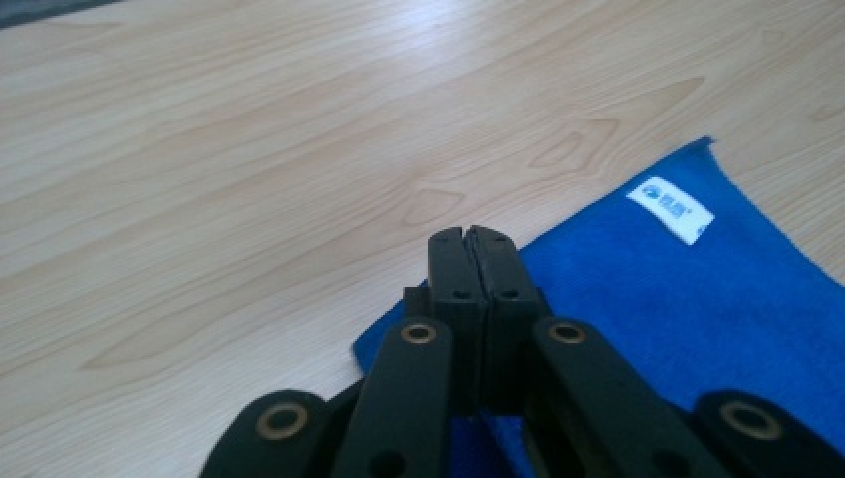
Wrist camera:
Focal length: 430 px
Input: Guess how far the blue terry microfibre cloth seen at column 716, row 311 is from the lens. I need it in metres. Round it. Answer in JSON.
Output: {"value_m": 0.18}
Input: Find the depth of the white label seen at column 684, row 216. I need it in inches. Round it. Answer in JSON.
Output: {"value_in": 8}
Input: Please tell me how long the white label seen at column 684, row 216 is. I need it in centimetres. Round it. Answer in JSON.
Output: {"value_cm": 3}
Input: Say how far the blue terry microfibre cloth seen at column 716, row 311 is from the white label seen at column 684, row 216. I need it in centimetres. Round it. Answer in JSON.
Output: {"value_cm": 5}
